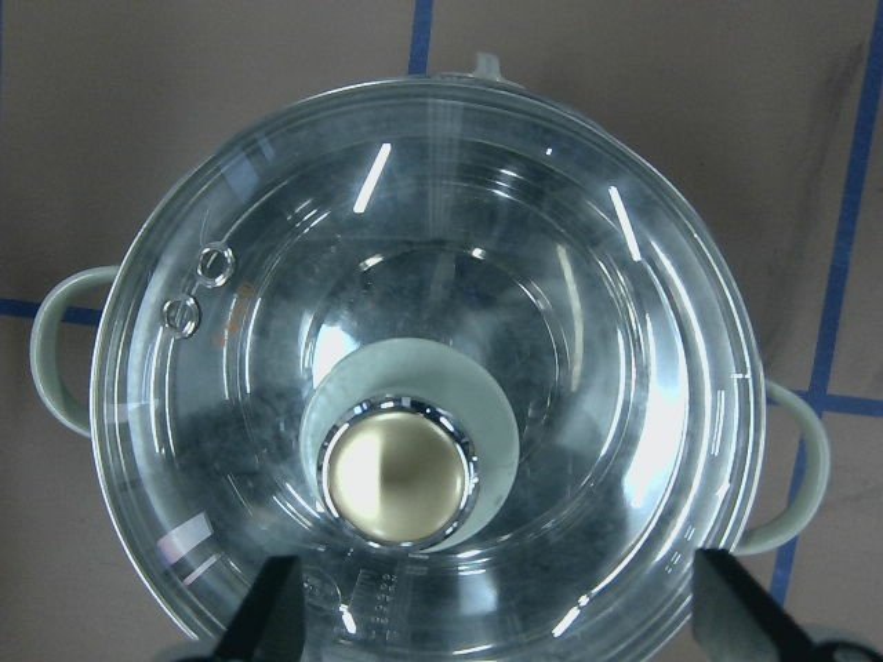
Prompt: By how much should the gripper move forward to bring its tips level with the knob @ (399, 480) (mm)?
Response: 11 mm

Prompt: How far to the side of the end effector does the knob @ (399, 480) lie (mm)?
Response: left 24 mm

